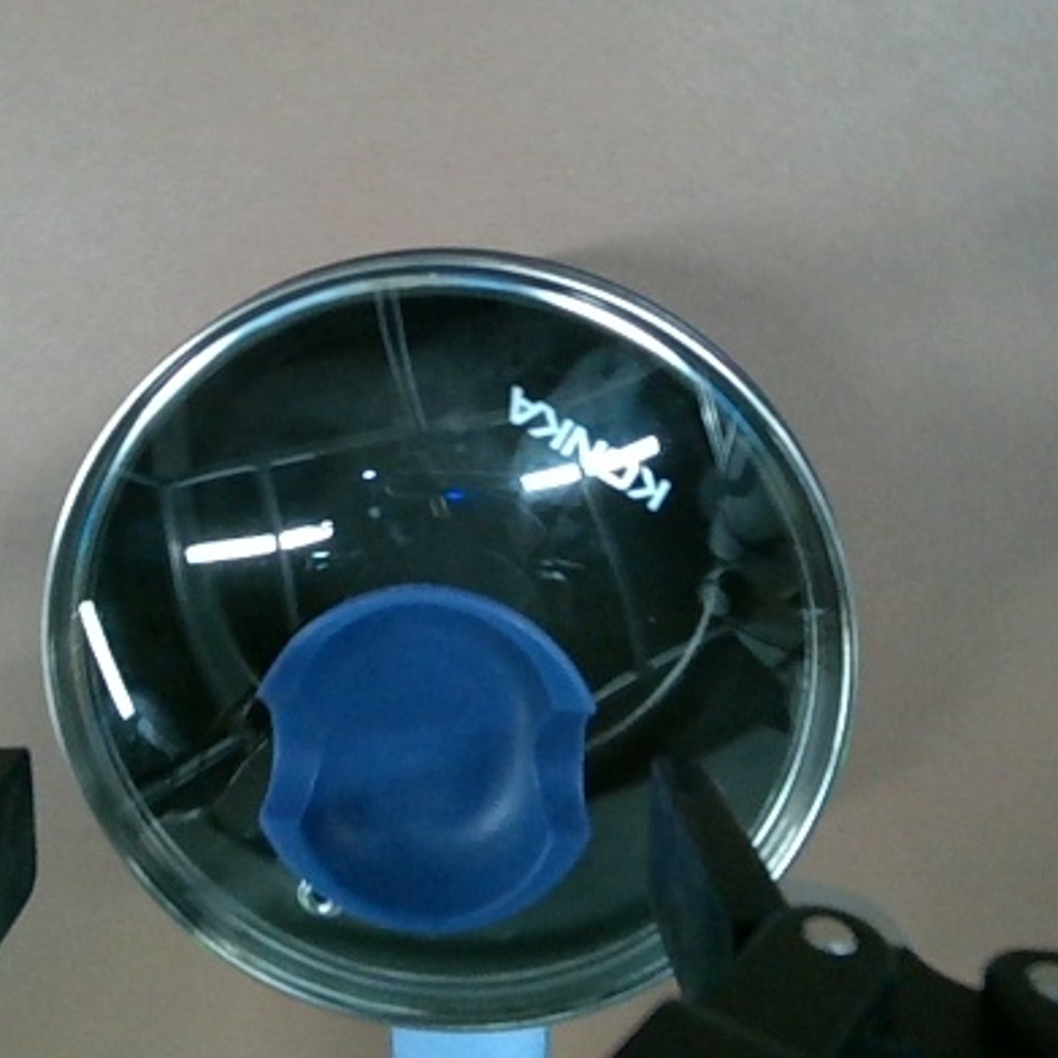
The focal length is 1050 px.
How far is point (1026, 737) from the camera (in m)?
0.301
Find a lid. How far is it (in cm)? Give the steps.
Position in the image: (464, 477)
Edge pixels: (154, 894), (744, 381)
Apparent size = sqrt((744 - 154)**2 + (894 - 381)**2) = 782 px
Physical size ~ 17.2 cm
Depth = focal length * physical size / apparent size = 1050 * 17.2 / 782 = 23.1 cm
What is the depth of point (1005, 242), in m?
0.282
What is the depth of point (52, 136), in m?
0.301
